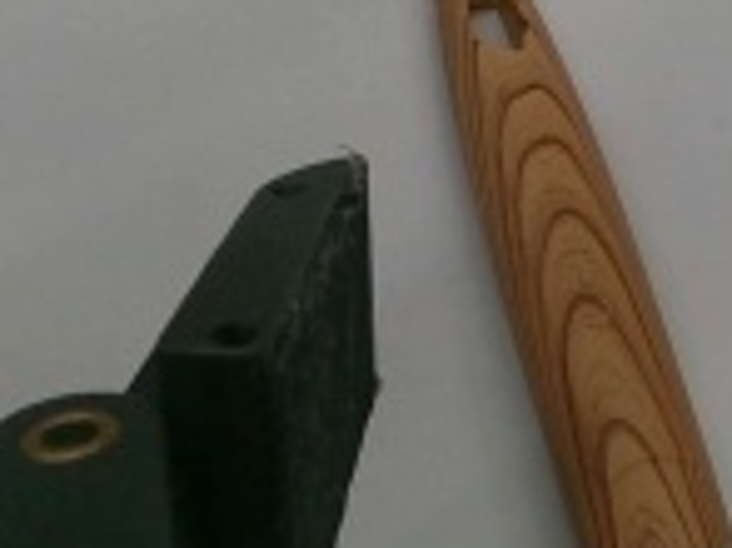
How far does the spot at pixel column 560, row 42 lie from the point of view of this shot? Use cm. approximately 19.9 centimeters
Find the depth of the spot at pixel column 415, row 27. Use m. approximately 0.201 meters
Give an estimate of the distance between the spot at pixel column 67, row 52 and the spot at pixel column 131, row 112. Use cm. approximately 1.9 centimeters
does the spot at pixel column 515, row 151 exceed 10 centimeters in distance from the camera yes
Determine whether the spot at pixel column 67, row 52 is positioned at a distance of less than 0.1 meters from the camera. no
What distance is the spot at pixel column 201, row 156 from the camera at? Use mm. approximately 192 millimeters
